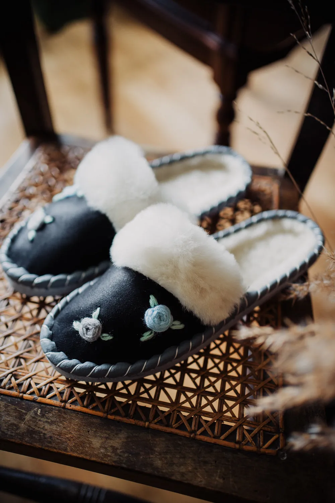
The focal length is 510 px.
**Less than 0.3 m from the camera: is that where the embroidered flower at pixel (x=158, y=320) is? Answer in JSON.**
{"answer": false}

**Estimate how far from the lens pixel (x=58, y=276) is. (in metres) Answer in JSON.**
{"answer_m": 0.479}

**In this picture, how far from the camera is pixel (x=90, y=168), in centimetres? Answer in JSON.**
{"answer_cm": 51.4}

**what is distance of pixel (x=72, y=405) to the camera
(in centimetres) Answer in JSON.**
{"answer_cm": 43.1}

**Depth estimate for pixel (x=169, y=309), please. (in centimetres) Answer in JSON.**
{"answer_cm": 43.3}

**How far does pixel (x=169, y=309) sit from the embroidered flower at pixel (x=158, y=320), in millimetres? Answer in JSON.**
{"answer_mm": 14}

